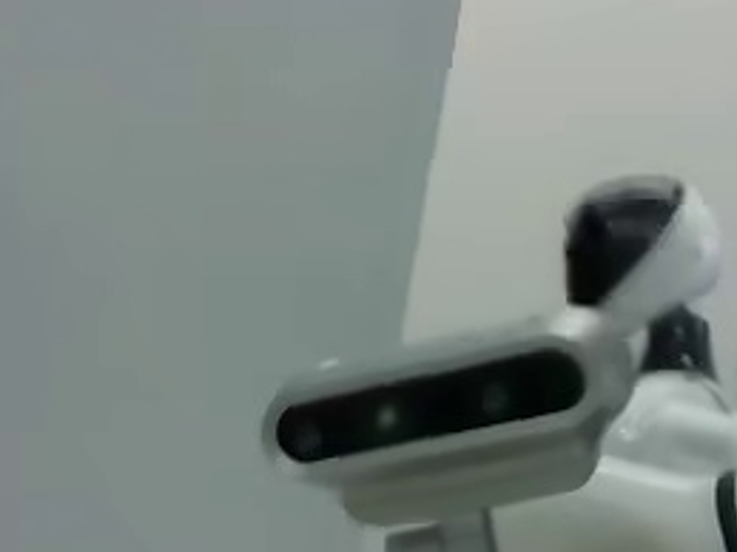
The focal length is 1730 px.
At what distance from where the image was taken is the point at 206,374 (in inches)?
33.50

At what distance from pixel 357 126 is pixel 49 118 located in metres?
0.154

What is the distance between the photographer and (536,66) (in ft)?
7.869

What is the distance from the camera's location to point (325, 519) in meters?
0.842

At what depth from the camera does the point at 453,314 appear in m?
2.378

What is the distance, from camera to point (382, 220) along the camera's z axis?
2.834ft

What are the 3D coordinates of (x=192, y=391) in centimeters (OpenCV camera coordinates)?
(-8.6, 5.7, 85.0)

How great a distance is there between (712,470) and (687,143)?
2.147 feet

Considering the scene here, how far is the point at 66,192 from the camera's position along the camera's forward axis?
2.827 ft

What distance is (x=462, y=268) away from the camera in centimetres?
238.2

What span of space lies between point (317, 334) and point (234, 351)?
0.136 feet

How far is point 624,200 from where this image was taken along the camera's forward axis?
6.950ft

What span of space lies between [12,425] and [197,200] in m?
0.145

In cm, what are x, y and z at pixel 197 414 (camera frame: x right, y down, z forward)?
(-8.4, 6.8, 84.8)

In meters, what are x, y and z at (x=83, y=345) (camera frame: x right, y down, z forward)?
(-0.141, 0.034, 0.852)

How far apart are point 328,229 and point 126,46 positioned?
0.450ft

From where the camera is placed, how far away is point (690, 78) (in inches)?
94.30

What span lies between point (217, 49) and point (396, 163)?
106 millimetres
